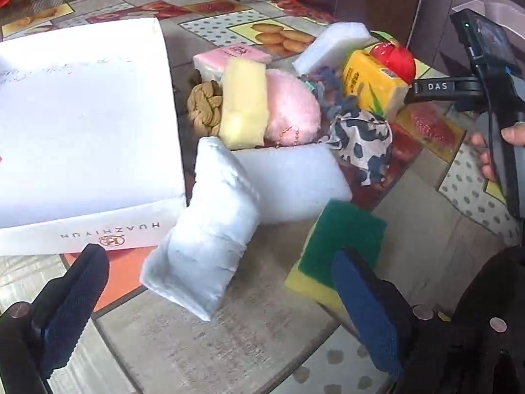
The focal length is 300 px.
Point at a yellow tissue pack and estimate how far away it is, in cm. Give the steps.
Location: (243, 83)
Edge pixels: (242, 148), (246, 59)
Apparent size = sqrt((246 - 242)^2 + (148 - 59)^2) = 89 px
Actual size ≈ 6.4 cm
Depth = focal length * actual size / apparent size = 300 * 6.4 / 89 = 21.6 cm
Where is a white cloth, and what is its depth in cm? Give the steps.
Location: (192, 267)
Edge pixels: (174, 301), (238, 161)
Apparent size = sqrt((238 - 174)^2 + (301 - 161)^2) = 154 px
Actual size ≈ 8.1 cm
Depth = focal length * actual size / apparent size = 300 * 8.1 / 154 = 15.8 cm
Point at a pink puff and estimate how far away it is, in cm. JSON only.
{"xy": [295, 114], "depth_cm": 21.9}
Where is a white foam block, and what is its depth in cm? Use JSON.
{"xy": [295, 181], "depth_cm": 19.3}
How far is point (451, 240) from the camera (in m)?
0.182
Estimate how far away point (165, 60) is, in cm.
25.7
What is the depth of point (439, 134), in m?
0.278
